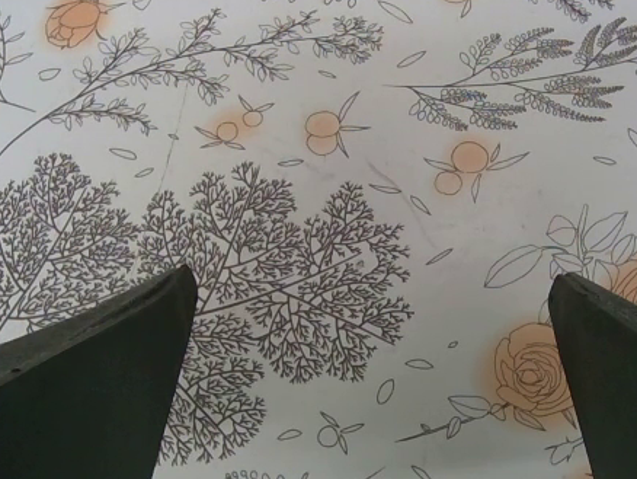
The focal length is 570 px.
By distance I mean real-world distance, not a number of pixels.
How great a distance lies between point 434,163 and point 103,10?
0.403 feet

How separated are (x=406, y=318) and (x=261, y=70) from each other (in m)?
0.092

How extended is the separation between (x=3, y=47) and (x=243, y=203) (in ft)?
0.324

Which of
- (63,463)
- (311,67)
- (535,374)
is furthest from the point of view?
(311,67)

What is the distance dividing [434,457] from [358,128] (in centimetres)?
10.0

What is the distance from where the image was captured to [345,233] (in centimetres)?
17.4

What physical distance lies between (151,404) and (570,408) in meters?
0.112

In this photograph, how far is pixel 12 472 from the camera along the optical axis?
8.4 centimetres

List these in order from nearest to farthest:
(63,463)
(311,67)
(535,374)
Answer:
(63,463)
(535,374)
(311,67)

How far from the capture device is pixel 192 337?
17.2cm

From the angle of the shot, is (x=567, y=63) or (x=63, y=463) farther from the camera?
(x=567, y=63)

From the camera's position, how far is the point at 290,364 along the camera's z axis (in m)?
0.167

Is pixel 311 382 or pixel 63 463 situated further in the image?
pixel 311 382

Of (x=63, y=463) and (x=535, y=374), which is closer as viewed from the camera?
(x=63, y=463)

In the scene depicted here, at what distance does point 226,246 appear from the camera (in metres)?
0.176

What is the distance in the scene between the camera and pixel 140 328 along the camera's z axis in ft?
0.404

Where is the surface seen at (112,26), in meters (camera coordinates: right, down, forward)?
(-0.069, -0.071, 0.195)

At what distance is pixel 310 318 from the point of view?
0.170 m

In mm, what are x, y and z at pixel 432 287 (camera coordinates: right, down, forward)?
(34, 14, 168)

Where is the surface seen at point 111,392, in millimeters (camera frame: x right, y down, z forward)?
(-38, 28, 111)

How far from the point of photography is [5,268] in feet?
0.593

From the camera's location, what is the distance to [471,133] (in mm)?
177
